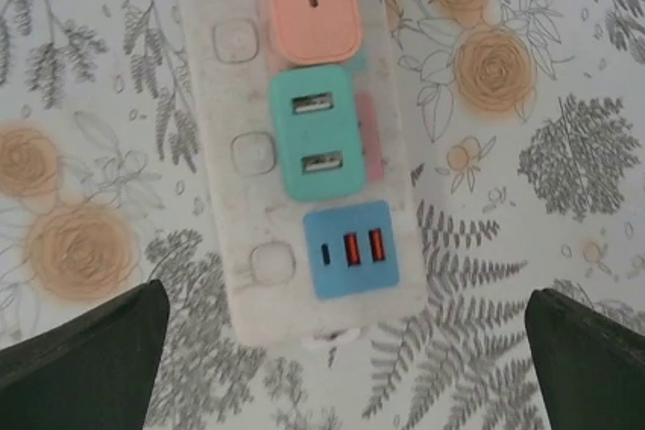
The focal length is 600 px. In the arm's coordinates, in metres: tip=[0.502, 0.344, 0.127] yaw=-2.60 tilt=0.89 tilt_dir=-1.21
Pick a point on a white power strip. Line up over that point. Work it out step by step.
White power strip: at (273, 301)
Going straight down, the gripper lands at: (302, 273)
Gap right in the picture: about -0.010 m
Gap up in the picture: about -0.011 m
Picture right, in the arm's axes = (cos(yaw), sin(yaw)) = (cos(-2.60), sin(-2.60)) = (-0.857, -0.516)
Picture up, in the arm's axes = (-sin(yaw), cos(yaw)) = (0.516, -0.857)
Move = gap right * picture right + gap up * picture up = -0.010 * (-0.857, -0.516) + (-0.011) * (0.516, -0.857) = (0.003, 0.015) m
Target = tip + move = (0.502, 0.344) + (0.003, 0.015) = (0.505, 0.359) m
Distance to move = sqrt(0.003^2 + 0.015^2) = 0.015 m
Lined up before moving (within 0.02 m)? 0.015 < 0.02, so yes
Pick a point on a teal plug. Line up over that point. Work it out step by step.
Teal plug: at (313, 99)
Going straight down, the gripper lands at: (302, 273)
Gap right in the picture: about -0.003 m
Gap up in the picture: about 0.057 m
Picture right, in the arm's axes = (cos(yaw), sin(yaw)) = (cos(-2.60), sin(-2.60)) = (-0.857, -0.516)
Picture up, in the arm's axes = (-sin(yaw), cos(yaw)) = (0.516, -0.857)
Move = gap right * picture right + gap up * picture up = -0.003 * (-0.857, -0.516) + 0.057 * (0.516, -0.857) = (0.032, -0.047) m
Target = tip + move = (0.502, 0.344) + (0.032, -0.047) = (0.534, 0.297) m
Distance to move = sqrt(0.032^2 + (-0.047)^2) = 0.057 m
Lined up before moving (within 0.02 m)? 0.057 >= 0.02, so no
